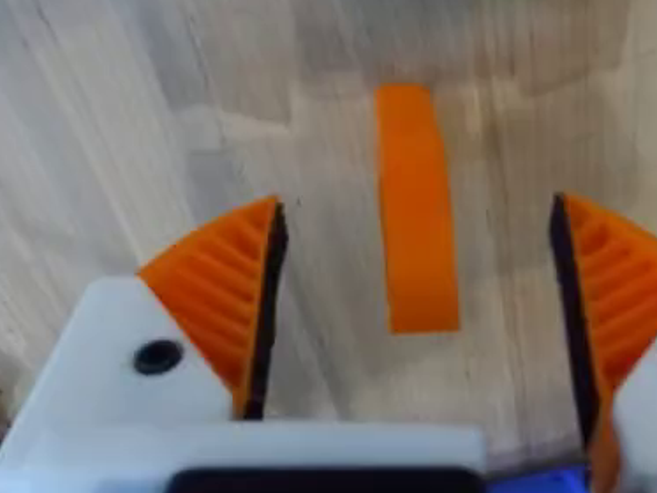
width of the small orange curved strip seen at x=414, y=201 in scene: 1.9 cm.
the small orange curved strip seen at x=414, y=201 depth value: 17.0 cm.
